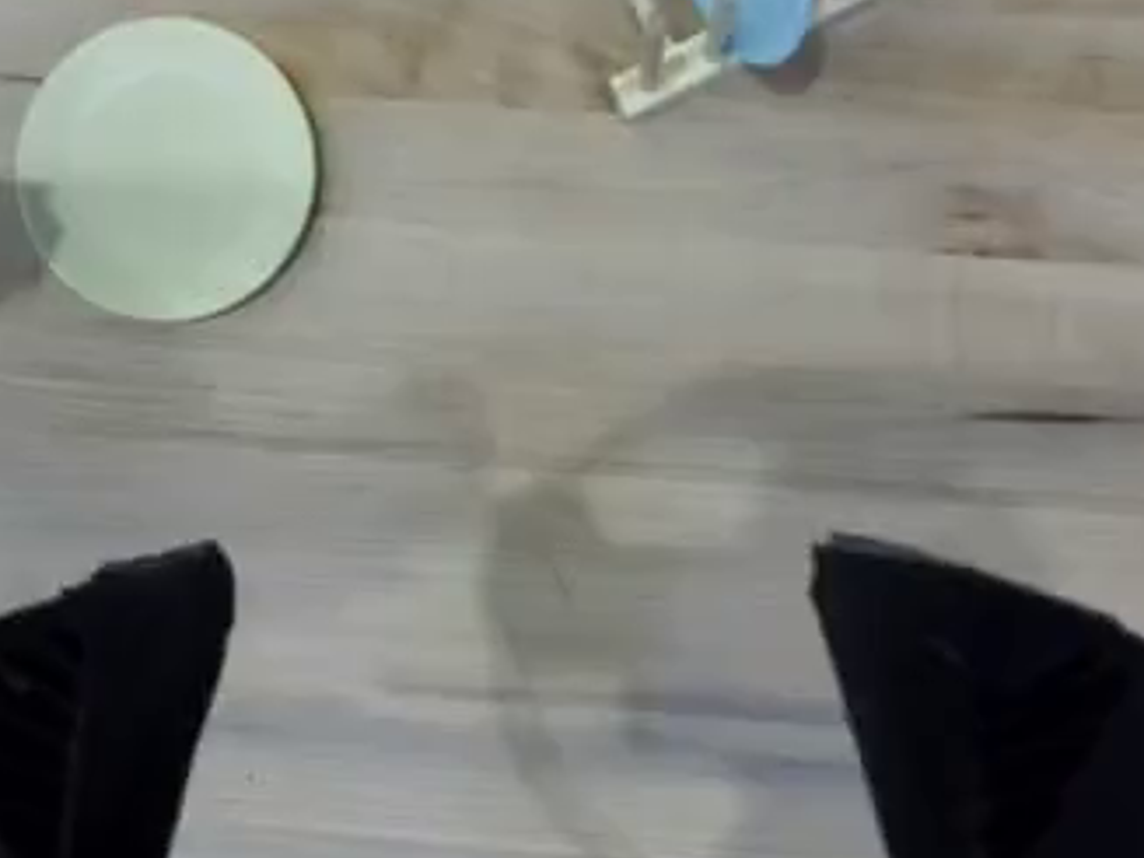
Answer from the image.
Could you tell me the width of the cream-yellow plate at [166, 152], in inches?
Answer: around 4.6in
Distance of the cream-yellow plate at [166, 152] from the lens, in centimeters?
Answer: around 49.2cm
